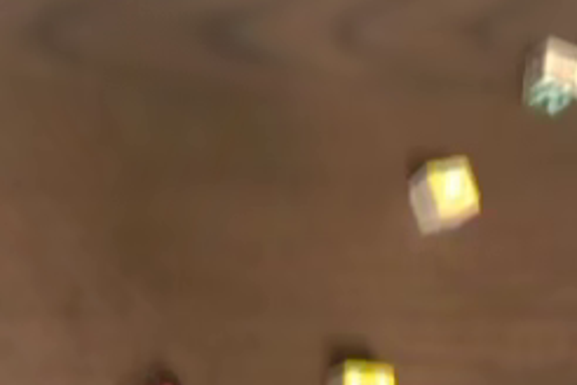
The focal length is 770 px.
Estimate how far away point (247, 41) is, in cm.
51.1
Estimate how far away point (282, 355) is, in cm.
44.5
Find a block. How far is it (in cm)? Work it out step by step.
Position in the image: (444, 184)
Opposite edges: (410, 202), (476, 185)
Size in pixels = sqrt((476 - 410)**2 + (202 - 185)**2) = 68 px
Actual size ~ 4.2 cm
Depth = focal length * actual size / size in pixels = 770 * 4.2 / 68 = 47.6 cm
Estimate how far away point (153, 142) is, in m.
0.47
